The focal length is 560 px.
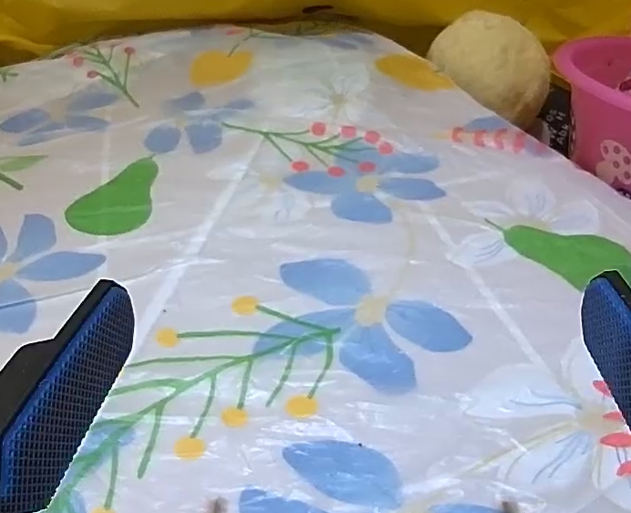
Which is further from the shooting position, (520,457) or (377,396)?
(377,396)

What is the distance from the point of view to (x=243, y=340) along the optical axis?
0.265 metres

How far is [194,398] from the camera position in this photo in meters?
0.237

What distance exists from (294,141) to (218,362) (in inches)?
8.16

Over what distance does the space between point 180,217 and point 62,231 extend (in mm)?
77

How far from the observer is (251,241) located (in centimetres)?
32.3

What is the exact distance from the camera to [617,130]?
33.5 centimetres

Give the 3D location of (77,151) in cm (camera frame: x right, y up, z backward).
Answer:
(-18.5, 7.3, -39.7)

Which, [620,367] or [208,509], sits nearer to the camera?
[620,367]

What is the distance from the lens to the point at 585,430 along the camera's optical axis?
218mm

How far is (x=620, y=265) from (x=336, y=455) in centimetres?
20.4

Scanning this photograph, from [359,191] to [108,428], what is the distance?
0.220 metres

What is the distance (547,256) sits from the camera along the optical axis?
0.309m

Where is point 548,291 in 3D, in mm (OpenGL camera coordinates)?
(127, -23, -288)

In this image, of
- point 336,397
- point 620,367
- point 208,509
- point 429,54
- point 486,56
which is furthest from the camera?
point 429,54

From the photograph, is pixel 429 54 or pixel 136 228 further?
pixel 429 54

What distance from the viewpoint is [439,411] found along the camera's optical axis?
0.768 feet

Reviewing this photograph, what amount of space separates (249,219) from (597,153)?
25.4cm

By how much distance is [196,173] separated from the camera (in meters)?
0.377

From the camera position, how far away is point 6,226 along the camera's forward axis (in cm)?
32.4

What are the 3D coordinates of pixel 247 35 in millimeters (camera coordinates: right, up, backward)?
(-71, 219, -523)

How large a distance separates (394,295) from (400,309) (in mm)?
11

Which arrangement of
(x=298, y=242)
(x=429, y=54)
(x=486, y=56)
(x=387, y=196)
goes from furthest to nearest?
(x=429, y=54) > (x=486, y=56) > (x=387, y=196) > (x=298, y=242)
